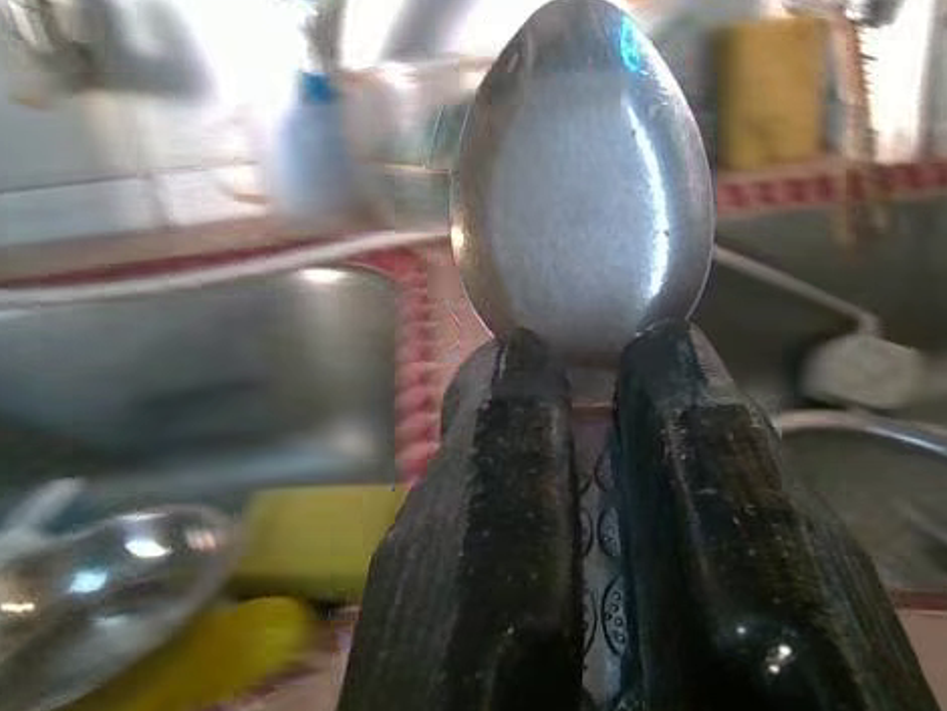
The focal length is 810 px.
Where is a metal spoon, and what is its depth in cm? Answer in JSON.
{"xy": [583, 180], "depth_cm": 10.7}
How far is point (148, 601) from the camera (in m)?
0.366
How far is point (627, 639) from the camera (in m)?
0.080
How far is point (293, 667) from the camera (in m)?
0.203
